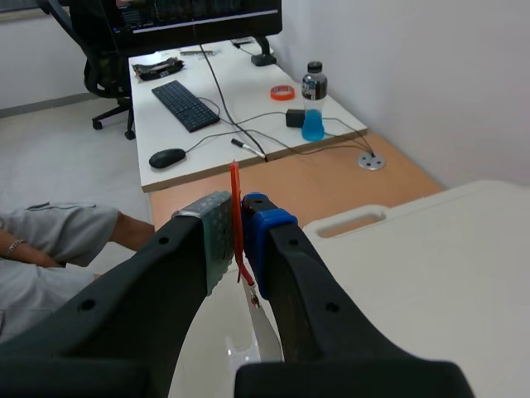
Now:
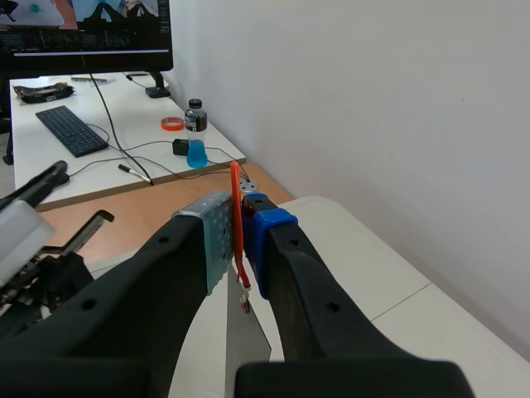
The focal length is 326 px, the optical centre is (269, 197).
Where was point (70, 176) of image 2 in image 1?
[186, 152]
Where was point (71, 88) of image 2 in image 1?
[181, 62]
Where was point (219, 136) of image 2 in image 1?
[334, 104]
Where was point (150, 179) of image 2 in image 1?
[264, 154]
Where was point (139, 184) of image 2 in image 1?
[253, 160]
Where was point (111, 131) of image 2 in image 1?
[221, 104]
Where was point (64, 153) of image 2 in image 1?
[179, 129]
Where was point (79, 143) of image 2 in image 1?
[192, 118]
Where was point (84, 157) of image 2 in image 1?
[198, 132]
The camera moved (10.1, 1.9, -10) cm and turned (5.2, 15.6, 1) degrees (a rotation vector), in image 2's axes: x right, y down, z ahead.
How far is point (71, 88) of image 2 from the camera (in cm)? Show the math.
Same point in image 1: (181, 62)
Lens distortion: small
Without the rotation = (181, 62) rotated by (-5.2, -15.6, -1) degrees = (78, 84)
Parallax in x = 78 - 71 = 7 px, too small to triangulate
Depth ≈ 142.1 cm
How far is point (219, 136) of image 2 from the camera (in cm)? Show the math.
Same point in image 1: (334, 104)
Lens distortion: small
Without the rotation = (334, 104) rotated by (-5.2, -15.6, -1) degrees = (243, 136)
Parallax in x = 243 - 219 = 24 px
Pixels from centre = 243 - 269 = -26 px
Depth = (focal length * move right - pixels from centre * move ahead) / parallax = (326 * 10.1 - (-26) * (-10)) / 24 = (3292.6 - 260) / 24 = 3032.6 / 24 = 126.4 cm
